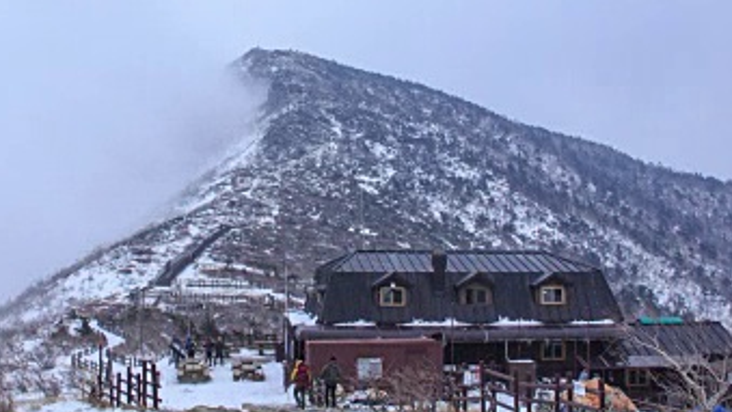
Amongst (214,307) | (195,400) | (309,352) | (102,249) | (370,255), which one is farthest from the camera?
(102,249)

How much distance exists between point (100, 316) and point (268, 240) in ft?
85.9

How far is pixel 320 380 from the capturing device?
24.7m

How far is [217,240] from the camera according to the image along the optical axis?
70.5 meters

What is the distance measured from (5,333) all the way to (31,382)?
17.8 metres

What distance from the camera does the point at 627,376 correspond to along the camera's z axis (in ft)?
128

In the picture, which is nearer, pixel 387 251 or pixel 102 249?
pixel 387 251

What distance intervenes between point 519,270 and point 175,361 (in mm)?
16343

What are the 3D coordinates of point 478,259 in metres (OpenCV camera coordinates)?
(5.35, 2.63, 41.25)

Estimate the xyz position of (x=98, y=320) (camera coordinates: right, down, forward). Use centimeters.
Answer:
(-1492, 644, 4554)

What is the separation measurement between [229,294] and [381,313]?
20469 mm

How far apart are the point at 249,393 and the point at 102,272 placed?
3577 centimetres

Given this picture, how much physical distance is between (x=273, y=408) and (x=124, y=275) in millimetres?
39728

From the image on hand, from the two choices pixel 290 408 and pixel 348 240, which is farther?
pixel 348 240

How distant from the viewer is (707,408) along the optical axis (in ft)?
47.8

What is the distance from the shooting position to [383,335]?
117 ft

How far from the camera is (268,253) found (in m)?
67.8

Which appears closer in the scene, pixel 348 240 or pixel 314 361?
pixel 314 361

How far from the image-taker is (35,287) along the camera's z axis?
218 ft

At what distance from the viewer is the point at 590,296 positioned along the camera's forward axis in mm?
39791

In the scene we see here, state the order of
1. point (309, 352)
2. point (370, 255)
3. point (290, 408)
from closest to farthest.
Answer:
point (290, 408) < point (309, 352) < point (370, 255)

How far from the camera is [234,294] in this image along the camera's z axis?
55170 millimetres

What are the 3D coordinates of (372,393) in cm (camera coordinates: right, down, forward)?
(12, 480, 2163)
